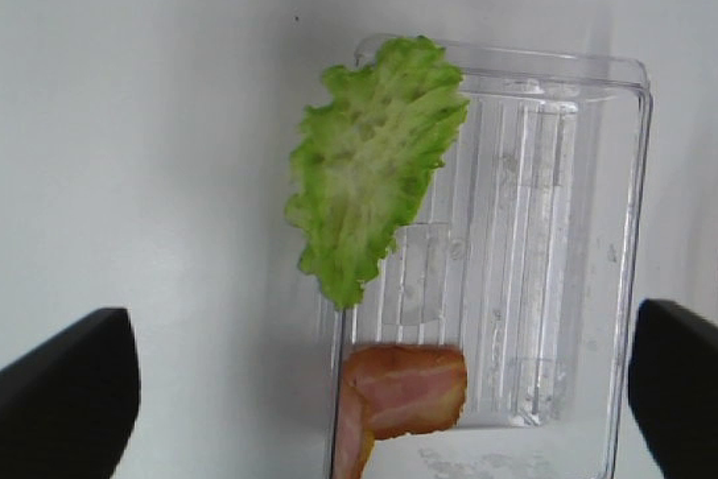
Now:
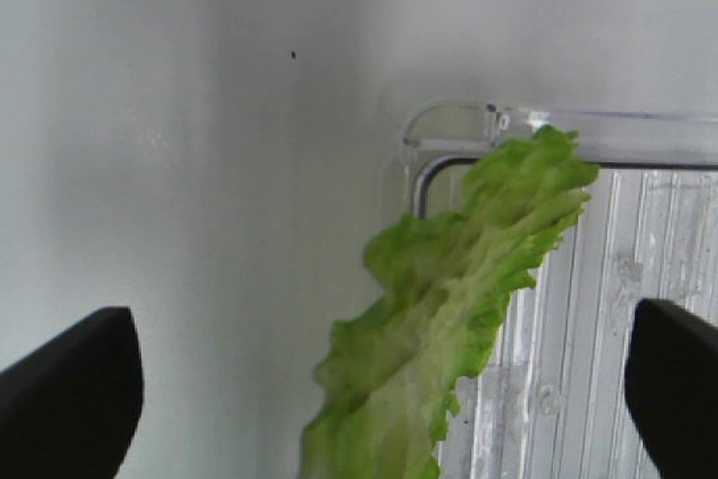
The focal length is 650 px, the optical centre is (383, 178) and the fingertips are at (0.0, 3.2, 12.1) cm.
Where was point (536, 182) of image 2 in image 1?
[423, 74]
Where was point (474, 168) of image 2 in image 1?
[378, 50]
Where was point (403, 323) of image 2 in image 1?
[345, 133]
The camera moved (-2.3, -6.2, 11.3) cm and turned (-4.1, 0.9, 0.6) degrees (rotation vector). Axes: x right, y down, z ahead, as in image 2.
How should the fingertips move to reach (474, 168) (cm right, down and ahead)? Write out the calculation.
In image 1: (378, 50)
Lens distortion: small
Corrected for the turn = (378, 50) rotated by (4.1, -0.9, -0.6) degrees = (366, 1)
Parallax in y = 1 - 168 = -167 px
Pixels from centre = 1 - 178 = -177 px
Depth = (focal length × move down - pixels from centre × move ahead) / parallax = (650 × (-6.2) - (-177) × 11.3) / (-167) = (-4030 - (-2000.1)) / (-167) = -2029.9 / (-167) = 12.2 cm
Right of the camera = (x - centre x) × depth / focal length = (474 - 383) × 12.2 / 650 = 1.7 cm
Down from the camera = (y - centre y) × depth / focal length = (168 - 178) × 12.2 / 650 = -0.2 cm
From the fingertips = (right, down, depth) - fingertips = (1.7, -0.2, 12.2) - (0.0, 3.2, 12.1) = (1.7, -3.4, 0.1) cm
Would the fingertips close on that exact spot? no
